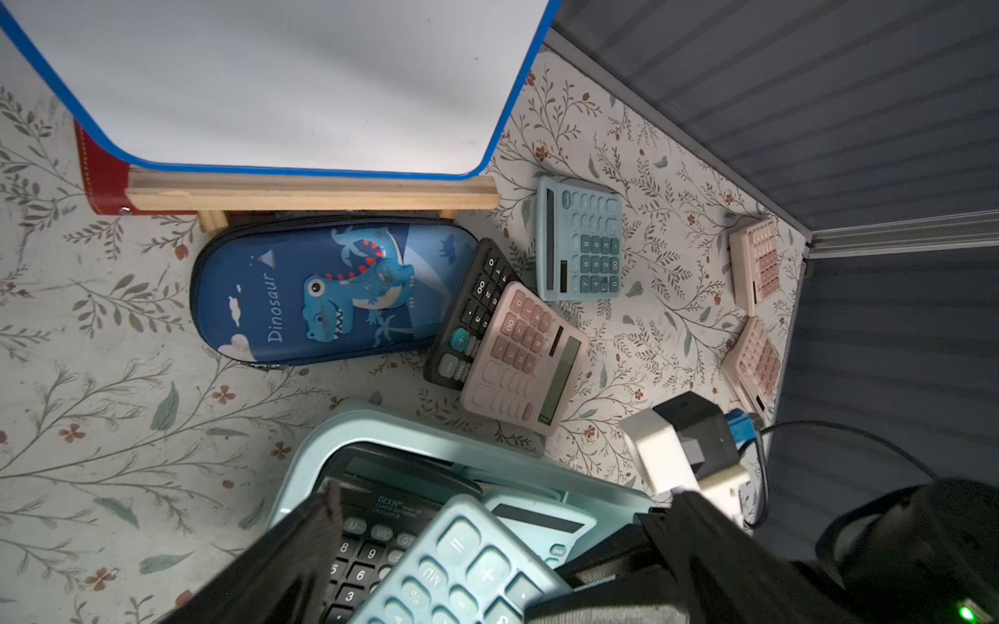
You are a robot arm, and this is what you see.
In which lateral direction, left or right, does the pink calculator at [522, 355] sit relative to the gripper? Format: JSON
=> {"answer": "right"}
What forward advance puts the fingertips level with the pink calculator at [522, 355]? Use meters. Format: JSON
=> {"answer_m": 0.228}
